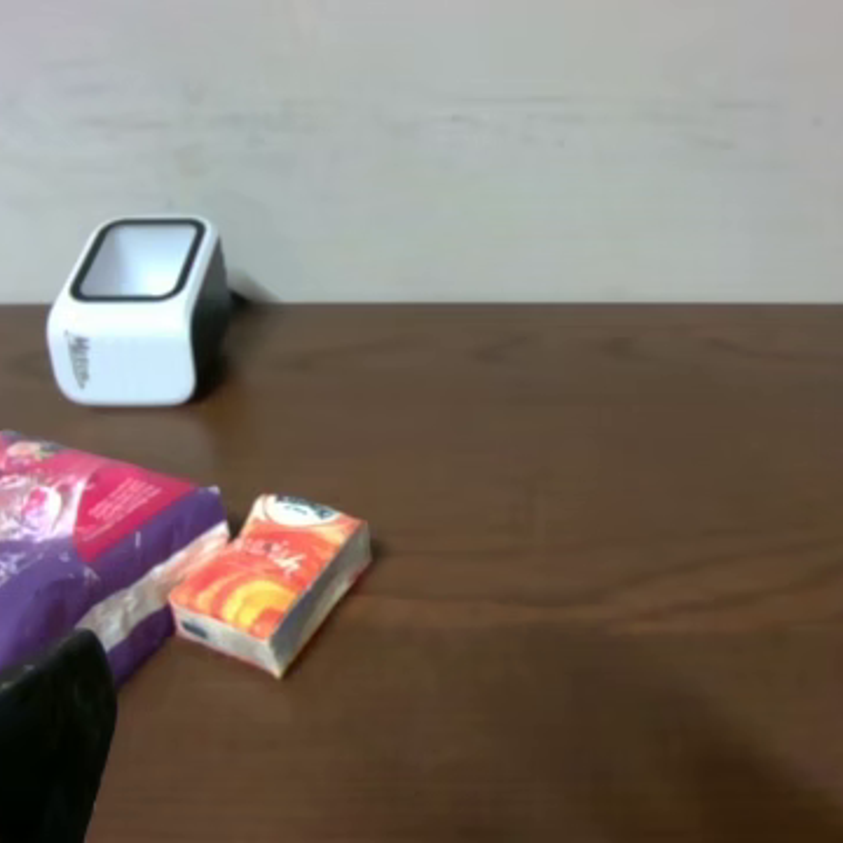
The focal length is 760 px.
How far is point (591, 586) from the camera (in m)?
0.334
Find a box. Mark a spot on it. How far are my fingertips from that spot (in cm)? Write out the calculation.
Where the fingertips would meet: pixel (481, 697), depth ≈ 9.5 cm
Box: pixel (258, 595), depth ≈ 29.3 cm
Forward = object depth - fingertip depth = 29.3 - 9.5 = 19.8 cm
Right of the fingertips ≈ -8.6 cm
Down from the fingertips ≈ 3.4 cm
Straight-line distance = sqrt(forward^2 + right^2 + down^2) = sqrt(19.8^2 + (-8.6)^2 + 3.4^2) = 21.9 cm
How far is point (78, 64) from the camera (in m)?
0.514
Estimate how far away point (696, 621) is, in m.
0.316
